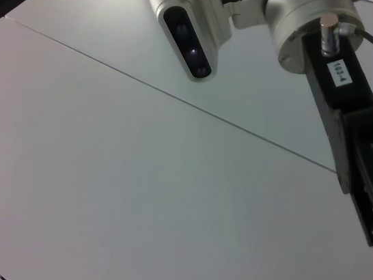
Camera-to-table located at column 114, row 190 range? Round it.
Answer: Close to 62cm.
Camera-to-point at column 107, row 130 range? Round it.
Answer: Close to 70cm.
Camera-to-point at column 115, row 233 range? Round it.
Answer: Close to 57cm.
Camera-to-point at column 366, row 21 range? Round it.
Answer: Close to 77cm.
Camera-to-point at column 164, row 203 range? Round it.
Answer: Close to 59cm.
